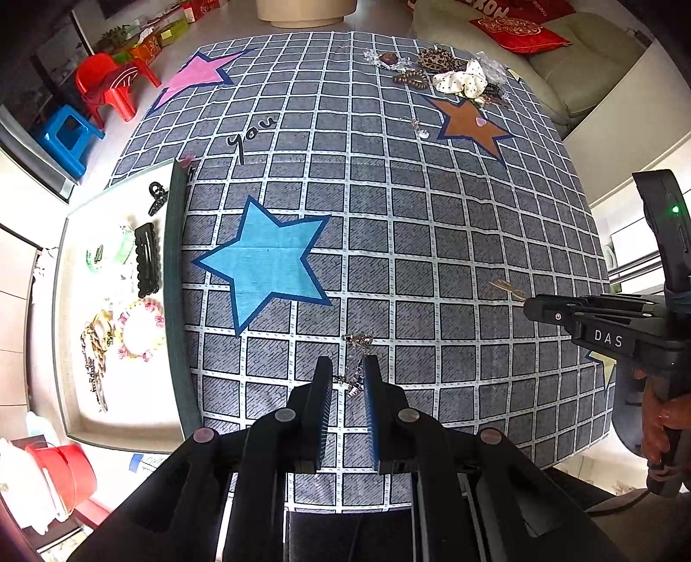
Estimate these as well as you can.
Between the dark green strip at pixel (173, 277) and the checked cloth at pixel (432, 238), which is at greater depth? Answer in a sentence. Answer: Of the two, the dark green strip at pixel (173, 277) and the checked cloth at pixel (432, 238), the farther is the checked cloth.
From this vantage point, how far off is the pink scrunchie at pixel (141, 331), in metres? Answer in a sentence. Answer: From where the picture was taken, the pink scrunchie at pixel (141, 331) is about 0.201 metres away.
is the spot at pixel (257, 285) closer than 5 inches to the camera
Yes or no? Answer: No.
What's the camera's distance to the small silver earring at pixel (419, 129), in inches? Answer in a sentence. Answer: In this image, the depth of the small silver earring at pixel (419, 129) is roughly 11.0 inches.
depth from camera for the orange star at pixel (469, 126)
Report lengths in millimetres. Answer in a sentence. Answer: From where the picture was taken, the orange star at pixel (469, 126) is about 294 millimetres away.
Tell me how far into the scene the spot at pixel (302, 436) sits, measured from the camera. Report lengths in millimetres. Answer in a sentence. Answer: Measured from the camera, the spot at pixel (302, 436) is 72 millimetres away.
